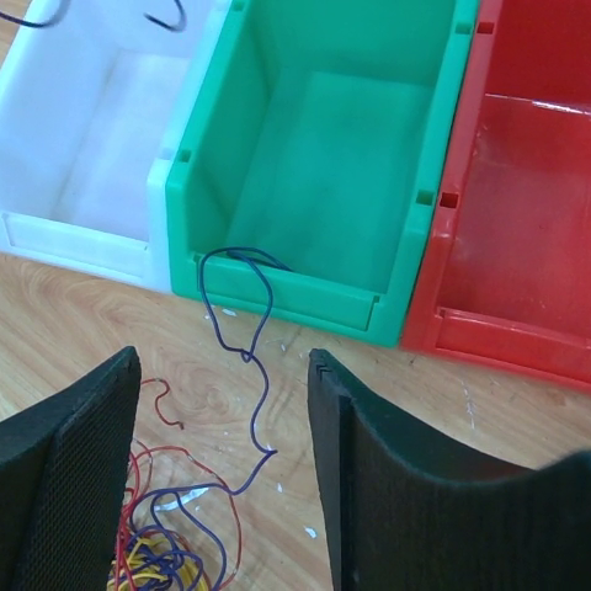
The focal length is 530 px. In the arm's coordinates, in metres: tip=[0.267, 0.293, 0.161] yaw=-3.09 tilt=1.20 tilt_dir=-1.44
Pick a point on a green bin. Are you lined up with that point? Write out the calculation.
Green bin: at (303, 179)
Spot straight below the gripper: (286, 414)
Gap right in the image: about 0.014 m
Gap up in the image: about 0.138 m
Image right, in the arm's axes = (cos(yaw), sin(yaw)) = (cos(-3.09), sin(-3.09)) = (-0.999, -0.052)
Image up, in the arm's axes = (-sin(yaw), cos(yaw)) = (0.052, -0.999)
Move = gap right * image right + gap up * image up = 0.014 * (-0.999, -0.052) + 0.138 * (0.052, -0.999) = (-0.007, -0.139) m
Target = tip + move = (0.267, 0.293) + (-0.007, -0.139) = (0.260, 0.154) m
Distance to move = sqrt((-0.007)^2 + (-0.139)^2) = 0.139 m
Lined up (within 0.02 m)? 0.139 >= 0.02, so no
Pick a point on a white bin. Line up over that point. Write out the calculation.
White bin: at (83, 117)
Spot straight below the gripper: (286, 414)
Gap right in the image: about -0.131 m
Gap up in the image: about 0.195 m
Image right, in the arm's axes = (cos(yaw), sin(yaw)) = (cos(-3.09), sin(-3.09)) = (-0.999, -0.052)
Image up, in the arm's axes = (-sin(yaw), cos(yaw)) = (0.052, -0.999)
Move = gap right * image right + gap up * image up = -0.131 * (-0.999, -0.052) + 0.195 * (0.052, -0.999) = (0.141, -0.188) m
Target = tip + move = (0.267, 0.293) + (0.141, -0.188) = (0.408, 0.105) m
Distance to move = sqrt(0.141^2 + (-0.188)^2) = 0.235 m
Lined up to begin with (within 0.02 m)? 0.235 >= 0.02, so no
